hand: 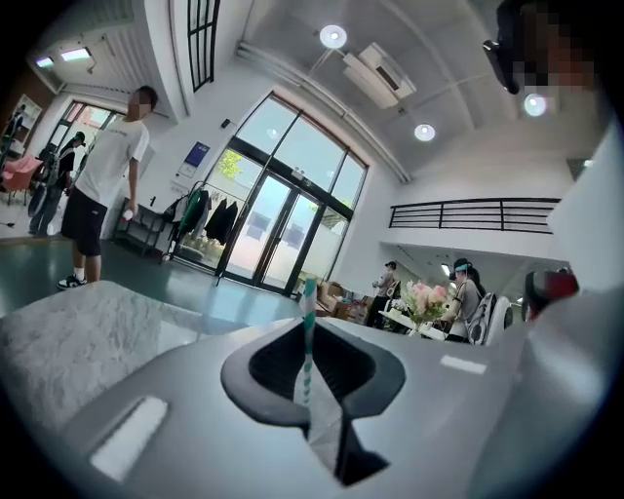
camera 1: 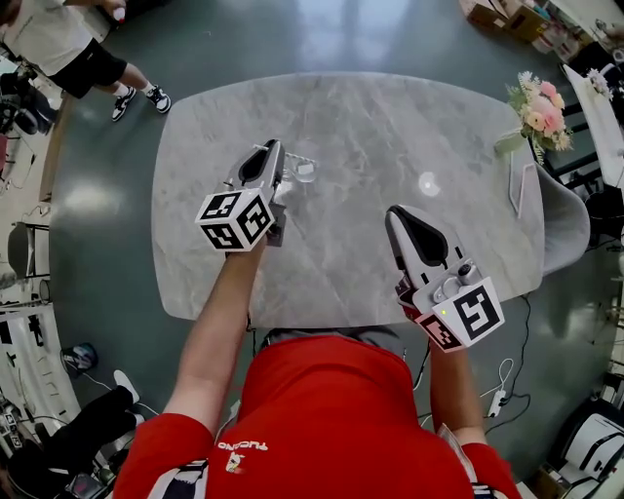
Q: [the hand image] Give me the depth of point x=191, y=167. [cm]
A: 188 centimeters.
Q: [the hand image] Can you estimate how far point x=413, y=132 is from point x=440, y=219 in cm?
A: 256 centimeters.
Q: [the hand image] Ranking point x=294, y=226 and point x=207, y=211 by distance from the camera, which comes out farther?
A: Point x=294, y=226.
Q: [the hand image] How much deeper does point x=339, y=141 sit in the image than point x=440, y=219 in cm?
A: 52 centimeters.
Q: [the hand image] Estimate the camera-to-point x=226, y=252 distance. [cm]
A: 267 centimeters.
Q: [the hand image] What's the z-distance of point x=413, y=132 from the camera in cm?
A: 300 centimeters.
